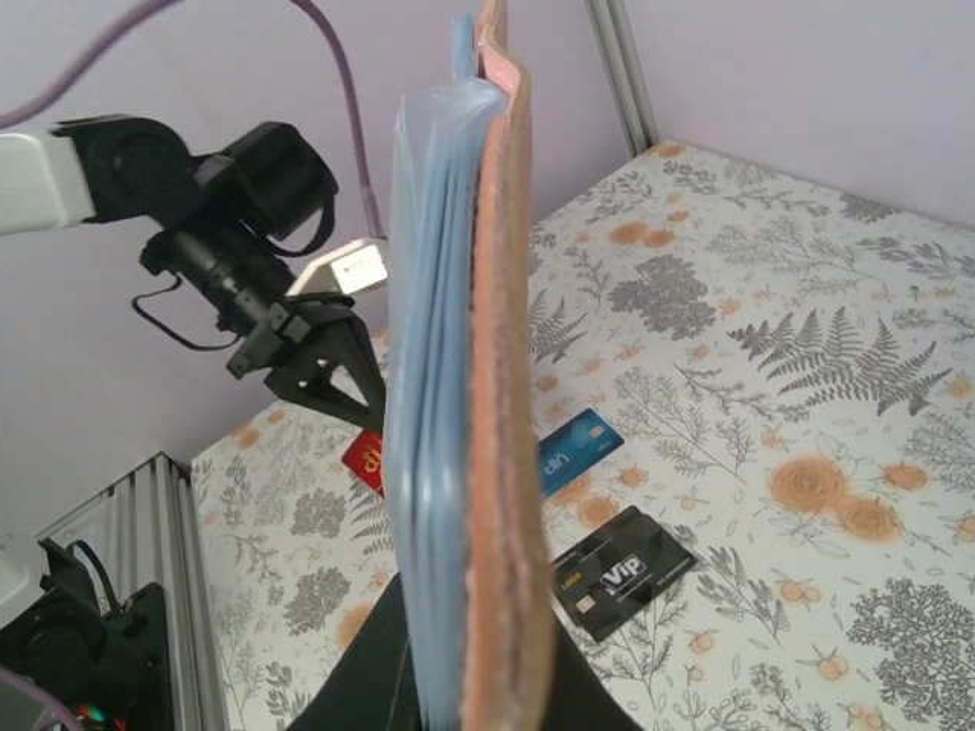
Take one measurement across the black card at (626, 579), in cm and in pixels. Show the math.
Physical size ≈ 6.2 cm
Edges: (591, 535), (645, 603)
Apparent size = √((645 − 591)² + (603 − 535)²) = 87 px
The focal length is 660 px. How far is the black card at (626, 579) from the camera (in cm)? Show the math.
Distance from the camera = focal length × physical size ÷ apparent size = 660 × 6.2 ÷ 87 = 47.0 cm
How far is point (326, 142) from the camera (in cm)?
70.6
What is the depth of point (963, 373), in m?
0.441
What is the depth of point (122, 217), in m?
0.399
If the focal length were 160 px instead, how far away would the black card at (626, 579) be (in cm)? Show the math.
Distance from the camera = focal length × physical size ÷ apparent size = 160 × 6.2 ÷ 87 = 11.4 cm
